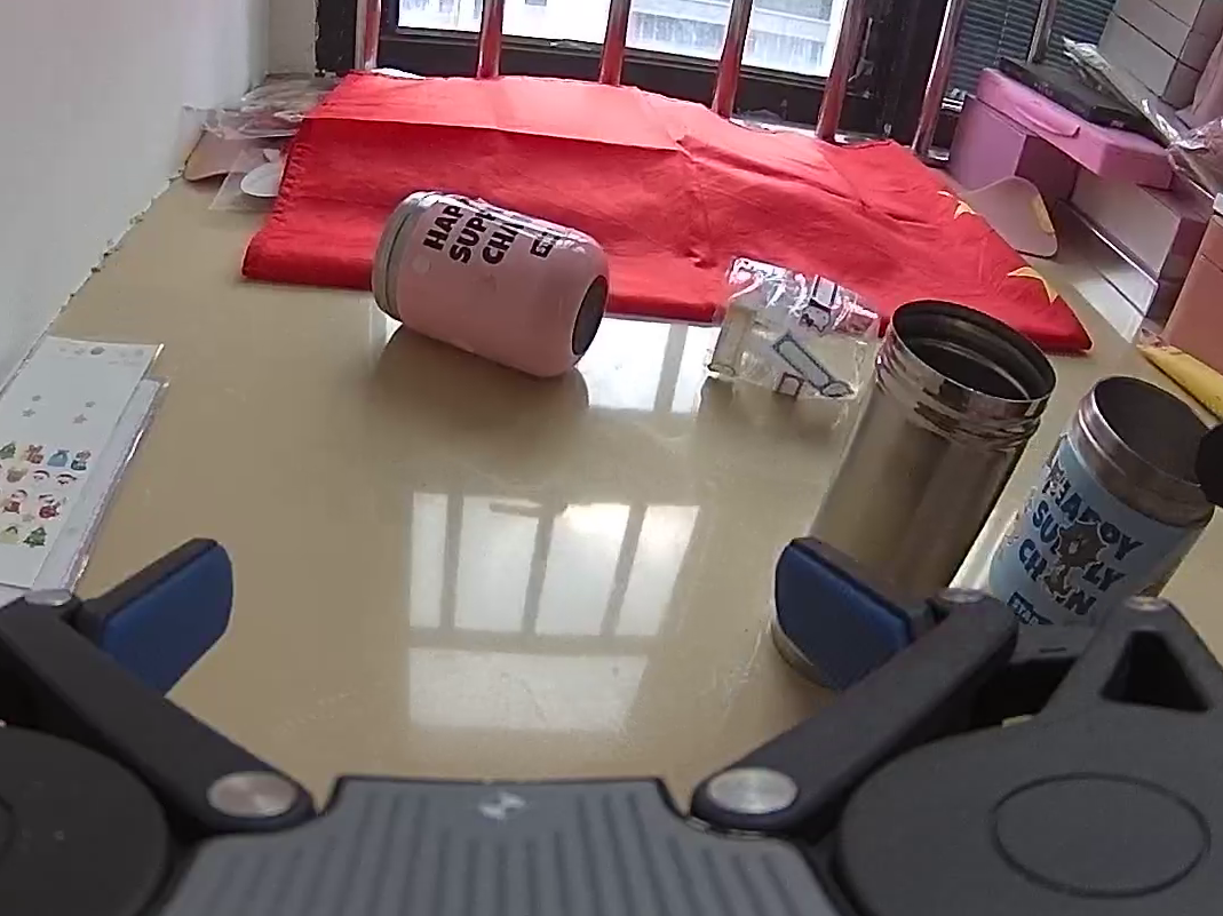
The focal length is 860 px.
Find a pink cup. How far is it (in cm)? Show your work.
Pixel: (507, 287)
Endpoints: (380, 240), (601, 319)
Size in the image = √((601 - 380)² + (319 - 240)²) = 235 px
Real size ≈ 12.8 cm
Depth = focal length × real size / size in the image = 860 × 12.8 / 235 = 46.8 cm
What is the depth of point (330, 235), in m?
0.582
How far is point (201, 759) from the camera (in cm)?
6.2
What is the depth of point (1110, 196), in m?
0.727
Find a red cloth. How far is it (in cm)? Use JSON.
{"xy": [678, 189], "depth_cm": 66.0}
